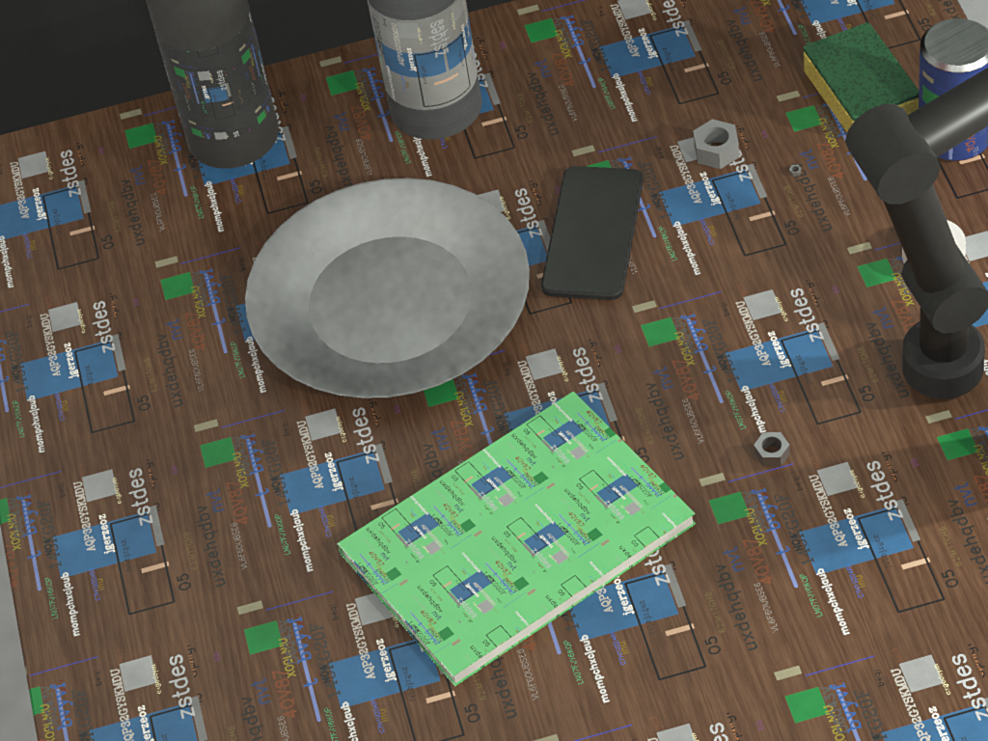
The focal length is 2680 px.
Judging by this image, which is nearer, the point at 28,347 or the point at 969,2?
the point at 28,347

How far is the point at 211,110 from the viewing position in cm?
245.6

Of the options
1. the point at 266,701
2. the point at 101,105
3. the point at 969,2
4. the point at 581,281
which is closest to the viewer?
the point at 266,701

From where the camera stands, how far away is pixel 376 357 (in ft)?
7.709

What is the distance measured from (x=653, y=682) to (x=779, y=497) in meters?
0.204

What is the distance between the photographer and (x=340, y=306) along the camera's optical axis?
239.1cm

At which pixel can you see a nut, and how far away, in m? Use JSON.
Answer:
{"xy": [714, 135], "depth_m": 2.463}

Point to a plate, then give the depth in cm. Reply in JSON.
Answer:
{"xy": [387, 288], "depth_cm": 239.8}

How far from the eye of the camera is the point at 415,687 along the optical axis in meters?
2.139

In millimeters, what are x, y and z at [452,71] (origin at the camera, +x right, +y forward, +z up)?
(-38, 2453, 273)

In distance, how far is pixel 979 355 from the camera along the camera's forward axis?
2.241 meters

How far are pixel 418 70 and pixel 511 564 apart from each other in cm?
50.9

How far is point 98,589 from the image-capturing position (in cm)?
223.3

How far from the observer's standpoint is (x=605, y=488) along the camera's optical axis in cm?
222.1

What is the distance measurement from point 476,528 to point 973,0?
1.644m

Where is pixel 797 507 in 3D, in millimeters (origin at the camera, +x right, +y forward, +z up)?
(250, 2207, -112)

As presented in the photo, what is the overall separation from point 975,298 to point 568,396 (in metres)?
0.355

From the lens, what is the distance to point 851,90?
2446 mm

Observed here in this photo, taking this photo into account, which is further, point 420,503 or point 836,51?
point 836,51
